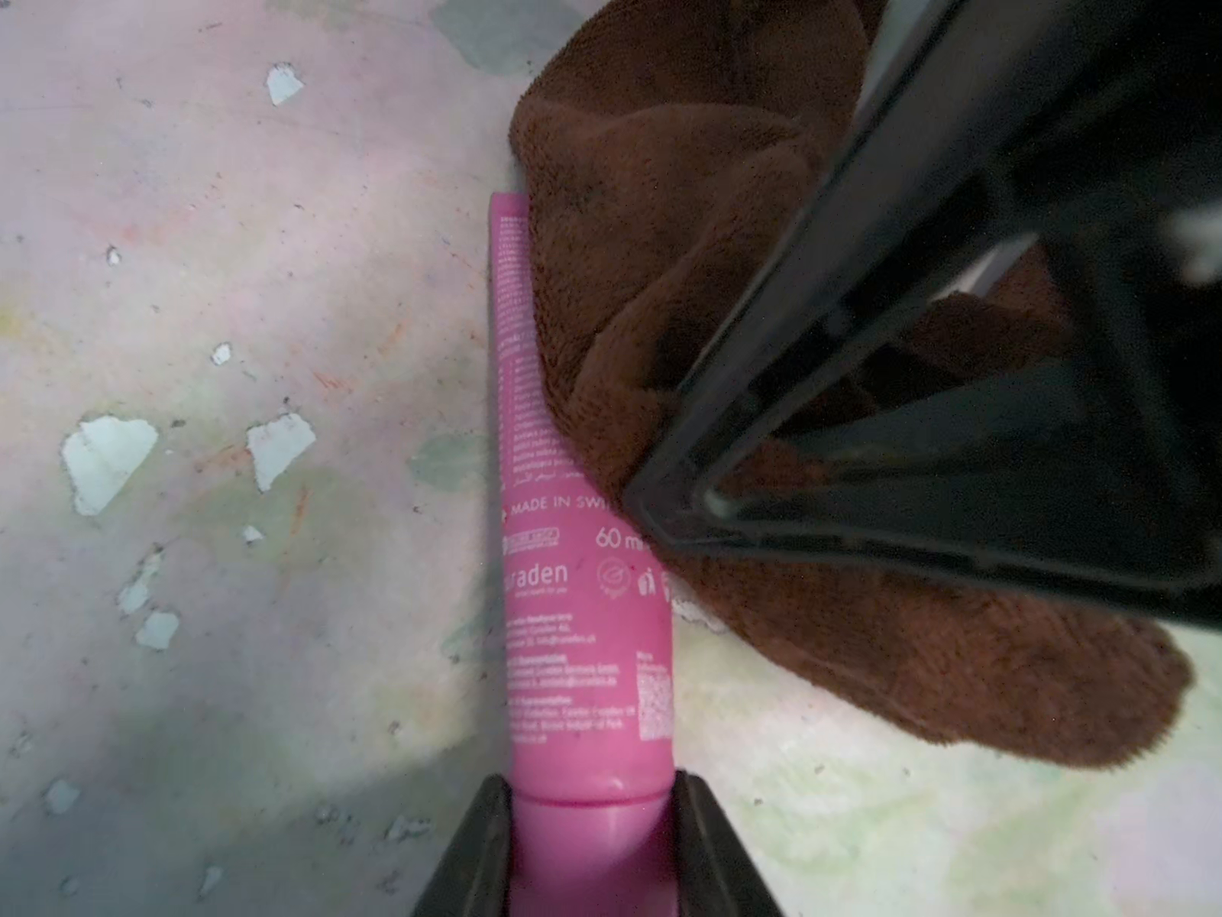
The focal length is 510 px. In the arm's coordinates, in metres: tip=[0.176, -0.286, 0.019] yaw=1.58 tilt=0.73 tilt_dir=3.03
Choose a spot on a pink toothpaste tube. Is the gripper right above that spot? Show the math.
Pink toothpaste tube: pixel (580, 604)
Where the gripper would land: (593, 779)
Error right in the picture ~ -0.004 m
Error up in the picture ~ 0.029 m
Picture right, in the arm's axes = (cos(yaw), sin(yaw)) = (cos(1.58), sin(1.58)) = (-0.009, 1.000)
Picture up, in the arm's axes = (-sin(yaw), cos(yaw)) = (-1.000, -0.009)
Move = error right * picture right + error up * picture up = -0.004 * (-0.009, 1.000) + 0.029 * (-1.000, -0.009) = (-0.029, -0.004) m
New position = tip + move = (0.176, -0.286) + (-0.029, -0.004) = (0.147, -0.290) m
Length of the move = sqrt((-0.029)**2 + (-0.004)**2) = 0.029 m
Lined up (within 0.02 m)? 0.029 >= 0.02, so no
